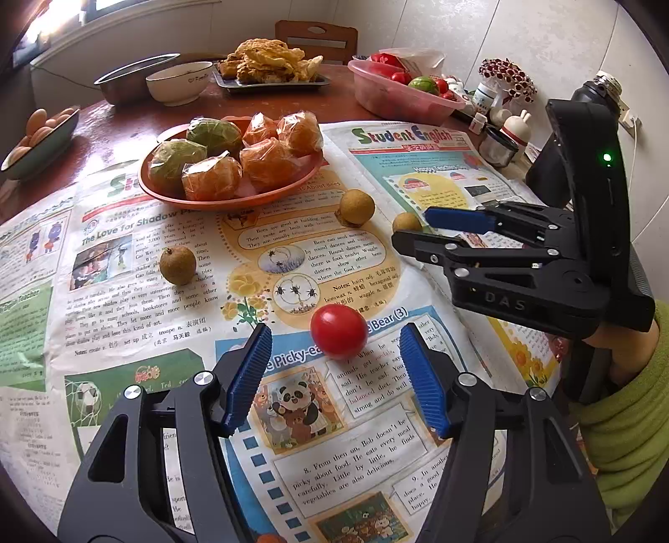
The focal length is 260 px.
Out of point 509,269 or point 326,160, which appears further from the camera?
point 326,160

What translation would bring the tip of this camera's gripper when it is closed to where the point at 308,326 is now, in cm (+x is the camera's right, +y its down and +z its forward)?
(-1.4, -0.2, 1.2)

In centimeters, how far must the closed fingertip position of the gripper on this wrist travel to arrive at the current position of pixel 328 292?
3.4

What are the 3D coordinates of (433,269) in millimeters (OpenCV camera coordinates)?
(75, 1, 186)

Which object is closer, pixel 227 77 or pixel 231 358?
pixel 231 358

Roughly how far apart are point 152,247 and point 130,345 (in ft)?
0.23

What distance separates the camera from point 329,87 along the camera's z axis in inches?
16.41

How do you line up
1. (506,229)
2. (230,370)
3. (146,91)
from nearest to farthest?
(230,370) < (506,229) < (146,91)

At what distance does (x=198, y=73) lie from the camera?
0.26 meters

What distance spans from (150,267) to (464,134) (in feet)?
1.55

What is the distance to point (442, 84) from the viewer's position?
35.3cm

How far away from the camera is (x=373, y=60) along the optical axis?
387mm

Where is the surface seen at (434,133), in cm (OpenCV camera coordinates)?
(15.3, -20.5, 33.4)

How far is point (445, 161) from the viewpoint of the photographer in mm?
308

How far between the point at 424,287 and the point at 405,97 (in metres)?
0.29

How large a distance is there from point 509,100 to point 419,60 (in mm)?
381

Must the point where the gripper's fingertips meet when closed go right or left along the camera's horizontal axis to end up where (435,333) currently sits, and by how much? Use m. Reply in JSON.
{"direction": "right", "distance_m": 0.065}

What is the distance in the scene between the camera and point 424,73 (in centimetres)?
39.7

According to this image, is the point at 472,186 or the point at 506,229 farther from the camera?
the point at 472,186

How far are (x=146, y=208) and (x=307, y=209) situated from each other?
0.14 meters

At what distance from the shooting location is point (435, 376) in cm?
7.5

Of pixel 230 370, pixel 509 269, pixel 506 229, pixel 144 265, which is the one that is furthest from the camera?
pixel 506 229

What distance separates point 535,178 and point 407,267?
0.39m

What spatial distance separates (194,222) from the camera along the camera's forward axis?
0.547ft

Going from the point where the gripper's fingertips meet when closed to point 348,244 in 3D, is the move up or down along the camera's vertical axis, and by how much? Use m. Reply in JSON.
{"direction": "up", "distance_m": 0.051}

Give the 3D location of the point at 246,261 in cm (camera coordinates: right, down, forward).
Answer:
(-5.6, -0.4, 15.8)

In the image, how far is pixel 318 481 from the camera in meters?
0.09
